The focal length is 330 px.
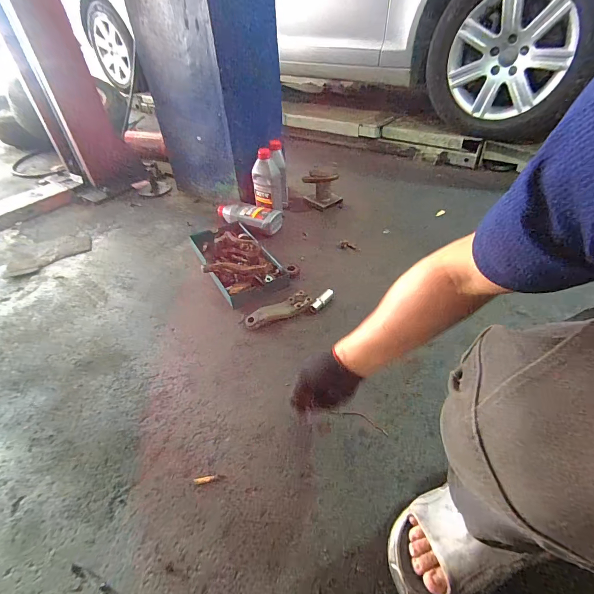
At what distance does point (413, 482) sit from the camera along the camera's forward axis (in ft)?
1.896

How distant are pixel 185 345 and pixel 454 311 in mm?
636

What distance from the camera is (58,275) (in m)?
1.104

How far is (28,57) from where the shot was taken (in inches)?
54.29

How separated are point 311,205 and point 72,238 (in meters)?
0.927

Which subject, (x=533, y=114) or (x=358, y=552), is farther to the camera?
(x=533, y=114)

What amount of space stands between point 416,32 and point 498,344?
1783 millimetres

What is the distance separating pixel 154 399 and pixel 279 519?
36.1 cm

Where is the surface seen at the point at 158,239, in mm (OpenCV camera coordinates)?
(-510, -213, 1235)

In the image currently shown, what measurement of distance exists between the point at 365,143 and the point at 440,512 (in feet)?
5.749

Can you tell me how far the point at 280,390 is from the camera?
727mm

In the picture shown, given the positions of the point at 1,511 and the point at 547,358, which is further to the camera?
the point at 1,511

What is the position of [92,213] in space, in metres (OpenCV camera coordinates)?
(-0.887, -0.364, 1.455)

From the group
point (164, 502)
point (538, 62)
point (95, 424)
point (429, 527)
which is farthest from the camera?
point (538, 62)

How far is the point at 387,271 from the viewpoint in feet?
3.327

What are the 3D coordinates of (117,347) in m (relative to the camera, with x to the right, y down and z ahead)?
(-0.456, 0.127, 0.850)

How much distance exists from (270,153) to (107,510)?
1103 millimetres

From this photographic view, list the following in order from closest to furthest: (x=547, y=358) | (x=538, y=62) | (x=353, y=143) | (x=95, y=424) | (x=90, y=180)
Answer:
(x=547, y=358), (x=95, y=424), (x=538, y=62), (x=90, y=180), (x=353, y=143)

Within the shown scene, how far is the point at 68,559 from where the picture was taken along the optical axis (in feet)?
1.721

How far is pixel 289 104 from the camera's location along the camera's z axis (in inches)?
80.95

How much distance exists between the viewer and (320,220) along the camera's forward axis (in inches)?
49.94

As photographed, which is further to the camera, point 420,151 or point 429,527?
point 420,151

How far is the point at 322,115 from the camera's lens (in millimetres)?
1922
